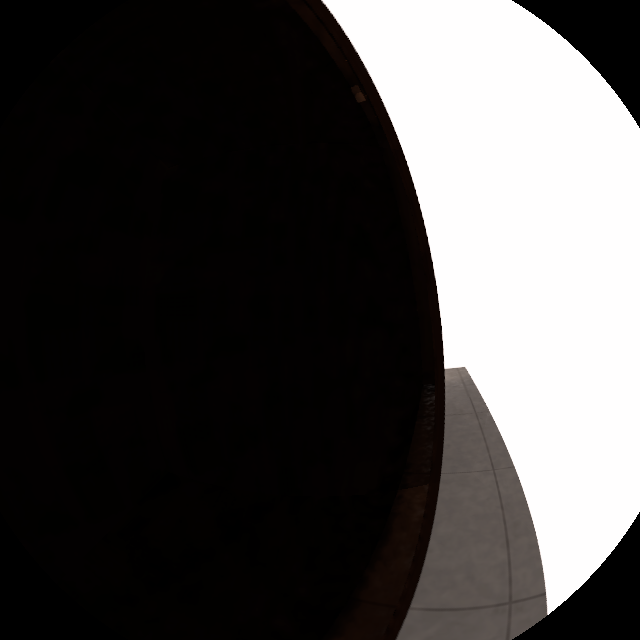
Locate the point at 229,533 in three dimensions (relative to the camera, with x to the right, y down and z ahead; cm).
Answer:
(-6.4, 15.1, 9.8)

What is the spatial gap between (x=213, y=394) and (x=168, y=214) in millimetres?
112

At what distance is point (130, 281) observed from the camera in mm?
83

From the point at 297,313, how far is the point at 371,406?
0.275 m

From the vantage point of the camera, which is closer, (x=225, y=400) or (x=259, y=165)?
(x=225, y=400)

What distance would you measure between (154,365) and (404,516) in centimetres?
83.7

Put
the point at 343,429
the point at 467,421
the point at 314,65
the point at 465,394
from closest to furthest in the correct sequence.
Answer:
the point at 343,429, the point at 314,65, the point at 467,421, the point at 465,394

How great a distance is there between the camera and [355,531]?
0.284m

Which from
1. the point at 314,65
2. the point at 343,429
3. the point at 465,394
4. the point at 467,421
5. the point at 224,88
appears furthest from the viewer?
the point at 465,394

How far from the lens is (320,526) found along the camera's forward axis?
0.195 m

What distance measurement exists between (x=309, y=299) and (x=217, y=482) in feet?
0.620

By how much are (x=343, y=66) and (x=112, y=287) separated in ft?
8.349

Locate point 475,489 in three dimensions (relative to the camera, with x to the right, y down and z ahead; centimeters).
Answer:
(56.9, 62.0, 51.3)

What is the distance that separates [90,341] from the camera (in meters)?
0.062

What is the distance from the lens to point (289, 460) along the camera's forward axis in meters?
0.173

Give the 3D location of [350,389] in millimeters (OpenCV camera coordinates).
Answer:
(44, 100, 311)

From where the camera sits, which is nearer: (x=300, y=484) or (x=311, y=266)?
(x=300, y=484)

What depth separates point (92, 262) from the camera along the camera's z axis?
0.063m

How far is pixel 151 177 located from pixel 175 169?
0.80 inches

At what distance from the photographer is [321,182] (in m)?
0.307

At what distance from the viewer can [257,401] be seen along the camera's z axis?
15.4 cm

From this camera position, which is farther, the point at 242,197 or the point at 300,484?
the point at 300,484

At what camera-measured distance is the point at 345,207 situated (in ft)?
1.293
